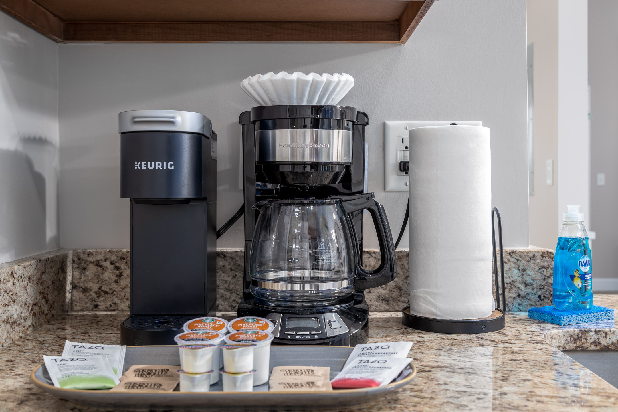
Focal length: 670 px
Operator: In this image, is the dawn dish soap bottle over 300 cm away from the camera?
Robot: No.
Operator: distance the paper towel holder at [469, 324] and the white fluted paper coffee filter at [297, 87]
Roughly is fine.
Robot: I get 42 cm.
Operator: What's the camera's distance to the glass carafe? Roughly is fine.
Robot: Estimated at 96 cm.
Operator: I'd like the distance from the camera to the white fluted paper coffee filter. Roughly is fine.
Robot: The white fluted paper coffee filter sits about 95 cm away.
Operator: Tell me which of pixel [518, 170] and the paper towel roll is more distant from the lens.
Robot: I'd go with pixel [518, 170].
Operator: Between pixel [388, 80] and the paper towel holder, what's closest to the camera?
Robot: The paper towel holder.
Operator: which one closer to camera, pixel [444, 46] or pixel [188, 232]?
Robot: Pixel [188, 232] is closer to the camera.
